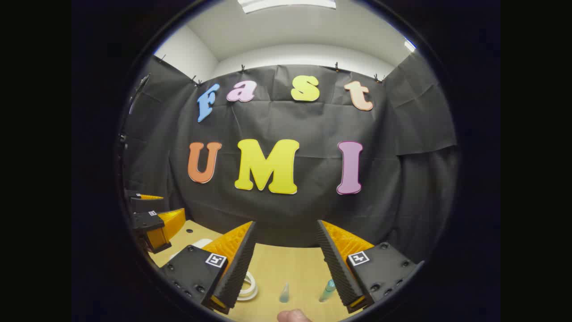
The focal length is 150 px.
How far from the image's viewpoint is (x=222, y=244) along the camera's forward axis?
0.10 m

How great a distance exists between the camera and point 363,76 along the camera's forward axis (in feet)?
2.67

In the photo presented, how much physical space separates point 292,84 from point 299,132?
430 mm

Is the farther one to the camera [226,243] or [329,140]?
[329,140]

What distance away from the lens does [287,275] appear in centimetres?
49.8

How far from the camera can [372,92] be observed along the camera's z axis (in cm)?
80.2

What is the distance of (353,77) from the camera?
0.80 metres

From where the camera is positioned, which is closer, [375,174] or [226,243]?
[226,243]

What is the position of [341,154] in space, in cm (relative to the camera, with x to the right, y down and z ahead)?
(32.0, -12.5, 74.4)

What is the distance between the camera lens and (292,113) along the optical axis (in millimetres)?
816

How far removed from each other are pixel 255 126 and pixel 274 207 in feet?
1.80

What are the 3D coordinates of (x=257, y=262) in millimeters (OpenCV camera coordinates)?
(-120, 486, 592)

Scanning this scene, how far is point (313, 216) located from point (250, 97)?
95.2 cm

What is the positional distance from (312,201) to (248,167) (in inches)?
16.36

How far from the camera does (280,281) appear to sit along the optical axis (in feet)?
1.48

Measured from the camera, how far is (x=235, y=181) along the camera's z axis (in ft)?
2.79

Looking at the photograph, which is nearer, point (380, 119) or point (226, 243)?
point (226, 243)

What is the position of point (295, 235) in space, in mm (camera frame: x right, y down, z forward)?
(77, 391, 765)

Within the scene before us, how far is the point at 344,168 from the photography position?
2.410ft

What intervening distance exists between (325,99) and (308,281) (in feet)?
3.67

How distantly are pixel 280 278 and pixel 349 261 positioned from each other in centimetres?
59.9
